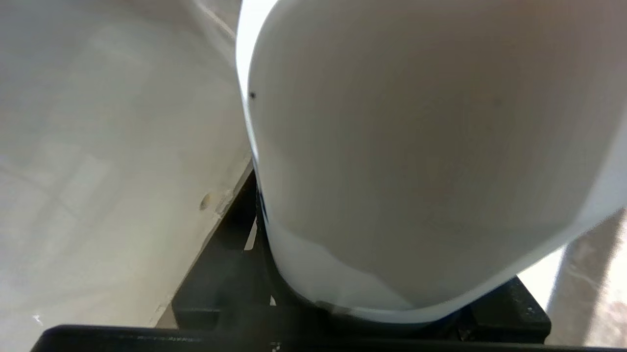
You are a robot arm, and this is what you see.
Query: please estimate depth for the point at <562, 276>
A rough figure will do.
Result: The point at <562, 276> sits about 12 in away.
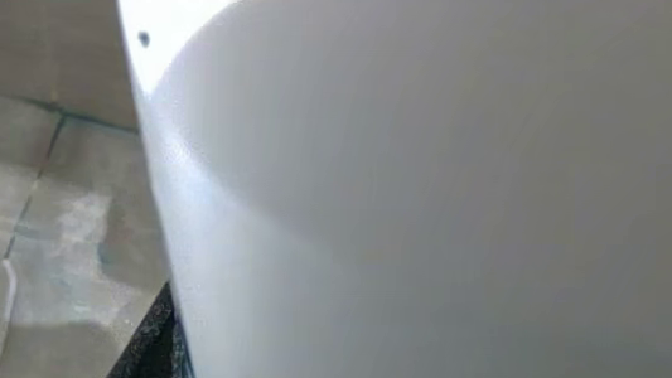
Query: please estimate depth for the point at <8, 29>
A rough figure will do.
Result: The point at <8, 29> sits about 25 in away.
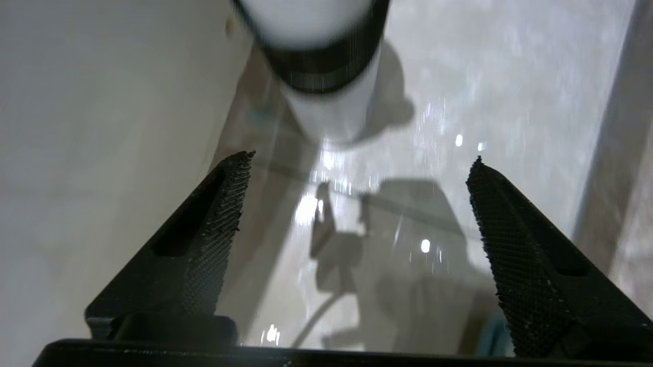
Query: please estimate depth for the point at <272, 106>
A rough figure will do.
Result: The point at <272, 106> sits about 12 in away.
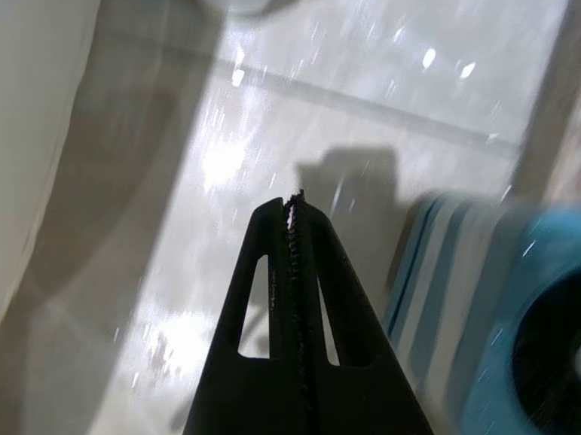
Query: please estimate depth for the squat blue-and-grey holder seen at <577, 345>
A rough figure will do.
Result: The squat blue-and-grey holder seen at <577, 345> sits about 8 in away.
